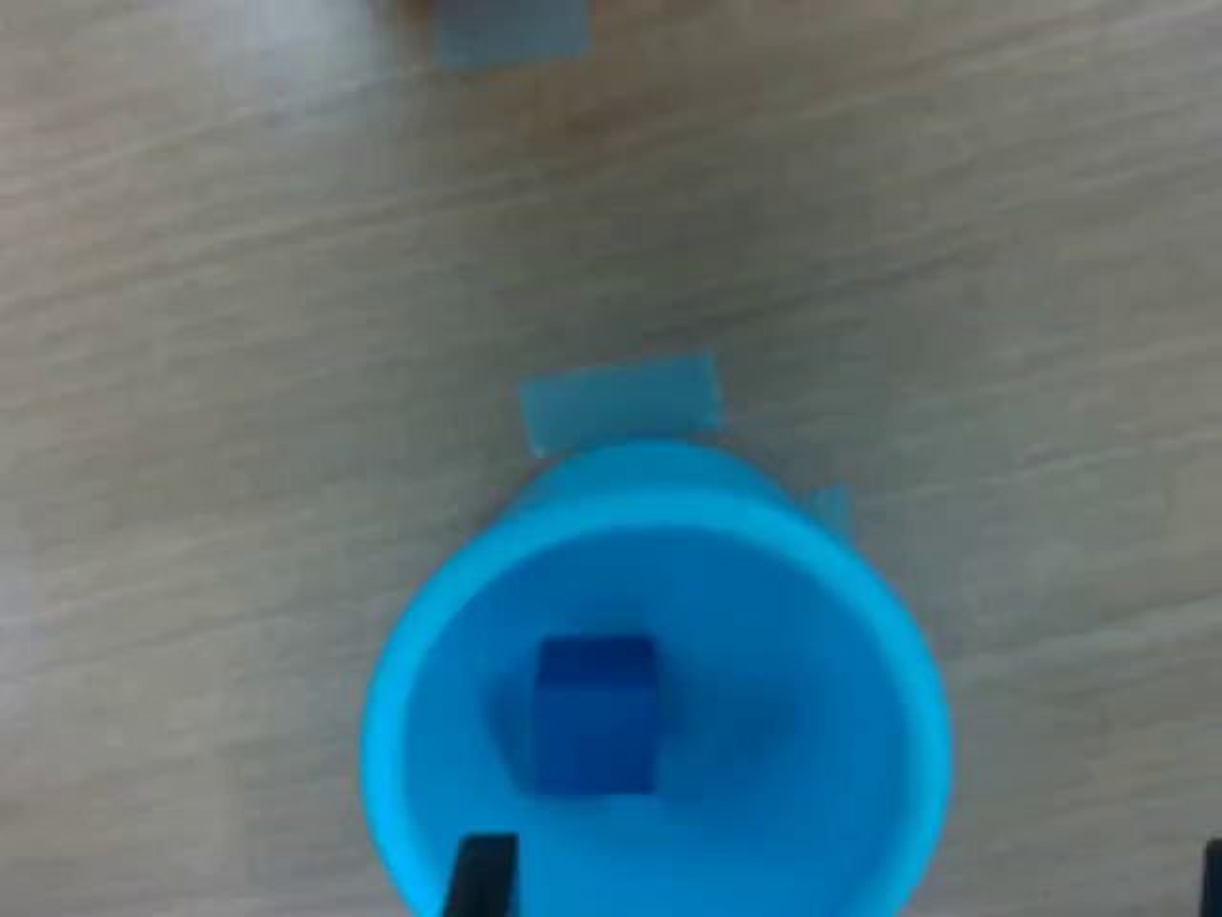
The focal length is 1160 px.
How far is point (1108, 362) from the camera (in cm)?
25.4
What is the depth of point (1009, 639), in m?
0.271
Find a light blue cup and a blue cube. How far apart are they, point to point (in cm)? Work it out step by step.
Light blue cup: pixel (799, 801), depth ≈ 24.9 cm
Blue cube: pixel (596, 682), depth ≈ 24.5 cm
Gap in the image plane ≈ 5.0 cm
Depth gap = 24.9 - 24.5 = 0.4 cm
Total distance = sqrt(gap in the image plane^2 + depth gap^2) = sqrt(5.0^2 + 0.4^2) = 5.0 cm
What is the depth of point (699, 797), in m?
0.268
